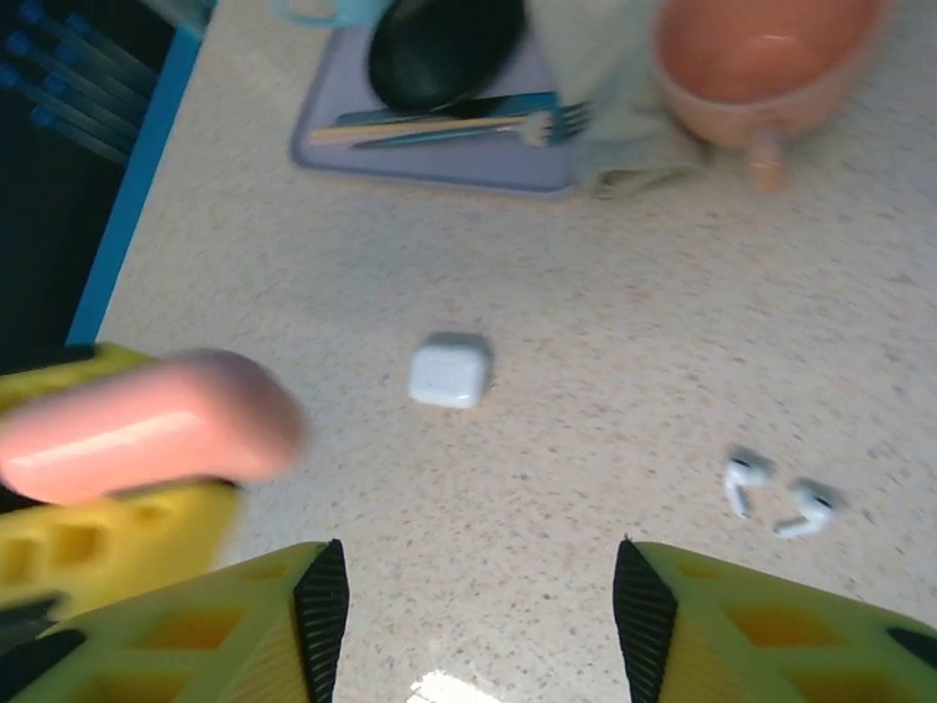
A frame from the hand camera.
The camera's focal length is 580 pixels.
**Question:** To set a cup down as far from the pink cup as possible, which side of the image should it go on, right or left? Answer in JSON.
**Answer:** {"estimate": "left"}

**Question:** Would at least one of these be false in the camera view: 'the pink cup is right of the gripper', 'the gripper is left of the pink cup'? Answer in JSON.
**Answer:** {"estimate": "no"}

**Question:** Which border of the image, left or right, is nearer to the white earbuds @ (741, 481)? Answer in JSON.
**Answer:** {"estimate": "right"}

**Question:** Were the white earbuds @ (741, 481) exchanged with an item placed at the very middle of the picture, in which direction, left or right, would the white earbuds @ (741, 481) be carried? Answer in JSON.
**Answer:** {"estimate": "left"}

